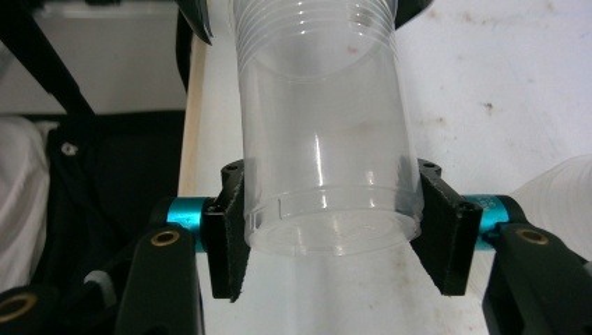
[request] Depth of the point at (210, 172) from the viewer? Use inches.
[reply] 9.5 inches
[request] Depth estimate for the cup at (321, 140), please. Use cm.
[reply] 7.7 centimetres
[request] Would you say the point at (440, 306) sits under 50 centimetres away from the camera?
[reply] yes
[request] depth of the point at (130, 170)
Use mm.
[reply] 381 millimetres
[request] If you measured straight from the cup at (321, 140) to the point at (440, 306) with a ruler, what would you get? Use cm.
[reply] 17.8 centimetres
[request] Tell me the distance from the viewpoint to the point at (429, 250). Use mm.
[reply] 84 millimetres
